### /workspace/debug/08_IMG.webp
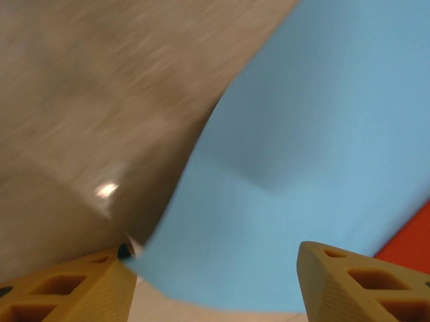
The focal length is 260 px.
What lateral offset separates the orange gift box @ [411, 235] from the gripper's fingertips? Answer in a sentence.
It comes to 14.8 centimeters to the right.

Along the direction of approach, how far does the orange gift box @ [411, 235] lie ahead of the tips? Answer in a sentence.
It's 8.2 centimeters.

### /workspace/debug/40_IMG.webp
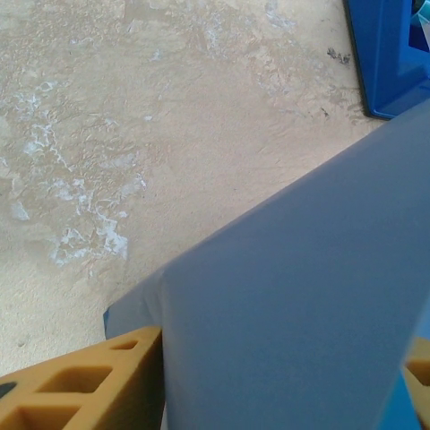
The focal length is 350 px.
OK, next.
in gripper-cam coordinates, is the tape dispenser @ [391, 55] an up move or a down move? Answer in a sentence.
It has to go up to point at the tape dispenser @ [391, 55].

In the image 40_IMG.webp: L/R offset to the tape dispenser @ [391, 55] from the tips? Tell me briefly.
Best guess: 12.5 centimeters to the right.

